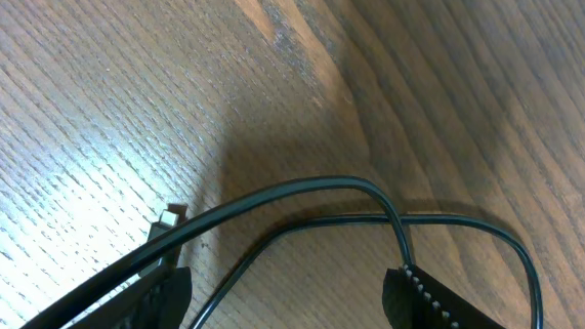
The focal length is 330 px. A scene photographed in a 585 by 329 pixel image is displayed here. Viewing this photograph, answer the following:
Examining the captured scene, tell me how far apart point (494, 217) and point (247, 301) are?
118 millimetres

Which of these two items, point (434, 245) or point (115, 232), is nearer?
point (115, 232)

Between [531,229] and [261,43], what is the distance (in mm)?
151

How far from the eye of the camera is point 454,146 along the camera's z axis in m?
0.147

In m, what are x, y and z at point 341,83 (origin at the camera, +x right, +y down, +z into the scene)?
(0.020, -0.033, 0.135)

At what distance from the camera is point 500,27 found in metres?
0.145

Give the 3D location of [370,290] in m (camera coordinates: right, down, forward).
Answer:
(0.034, 0.056, 0.147)

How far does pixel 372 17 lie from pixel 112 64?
0.102m

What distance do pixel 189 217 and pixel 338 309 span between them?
76 millimetres

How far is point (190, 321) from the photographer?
134mm

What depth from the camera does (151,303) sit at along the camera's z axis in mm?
77

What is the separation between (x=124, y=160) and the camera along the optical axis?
0.405ft

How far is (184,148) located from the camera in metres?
0.127

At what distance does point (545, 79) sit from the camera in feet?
0.497

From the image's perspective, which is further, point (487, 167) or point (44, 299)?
point (487, 167)

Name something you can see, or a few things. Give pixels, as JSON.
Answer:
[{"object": "black cable", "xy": [307, 184]}]

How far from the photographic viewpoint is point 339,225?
0.141 meters
